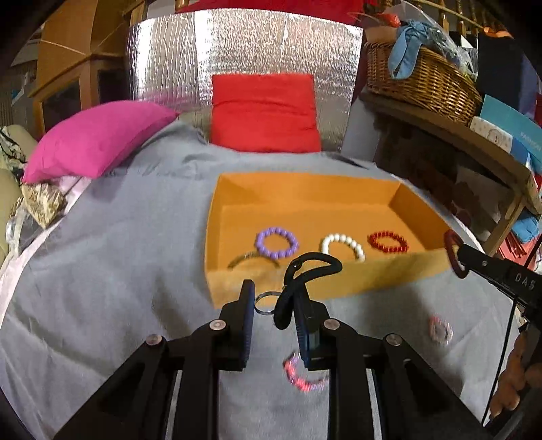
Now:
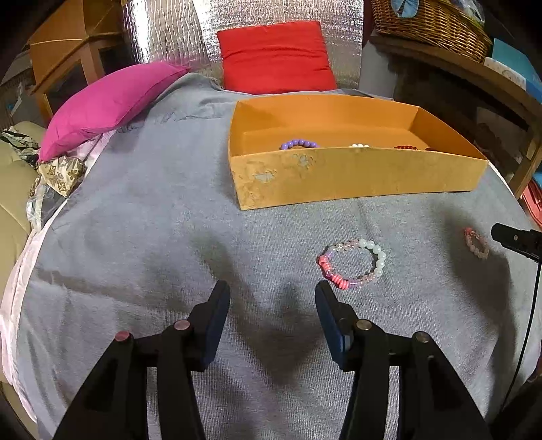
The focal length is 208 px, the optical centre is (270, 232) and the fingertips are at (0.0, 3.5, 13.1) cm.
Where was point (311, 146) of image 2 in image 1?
[287, 239]
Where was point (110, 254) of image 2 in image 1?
[89, 324]
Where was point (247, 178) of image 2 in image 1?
[223, 289]
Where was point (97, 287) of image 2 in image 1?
[77, 355]
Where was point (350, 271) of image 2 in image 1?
[312, 375]
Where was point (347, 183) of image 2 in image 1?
[318, 289]
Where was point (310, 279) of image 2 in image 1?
[276, 381]
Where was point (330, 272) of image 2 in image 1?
[294, 376]
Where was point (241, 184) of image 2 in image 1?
[216, 292]
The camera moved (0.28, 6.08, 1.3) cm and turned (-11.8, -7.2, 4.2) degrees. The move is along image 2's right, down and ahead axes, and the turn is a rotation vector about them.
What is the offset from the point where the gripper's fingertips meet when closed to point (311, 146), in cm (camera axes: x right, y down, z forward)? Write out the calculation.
Same point in image 1: (287, 239)
Lens distortion: too large to triangulate
Depth ≈ 25.7 cm
Right of the camera ≈ 5.4 cm
Down from the camera ≈ -11.4 cm
From the fingertips = (right, down, depth) - fingertips = (5.4, -11.4, 25.7) - (0.0, 3.5, 13.1) = (5.4, -14.9, 12.6) cm
Between the fingers? no
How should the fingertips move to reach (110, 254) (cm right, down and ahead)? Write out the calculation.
Same point in image 1: (89, 324)
Lens distortion: too large to triangulate
Depth ≈ 19.0 cm
Right of the camera ≈ -18.8 cm
Down from the camera ≈ 2.6 cm
From the fingertips = (right, down, depth) - fingertips = (-18.8, 2.6, 19.0) - (0.0, 3.5, 13.1) = (-18.8, -0.9, 5.9) cm
Between the fingers? no
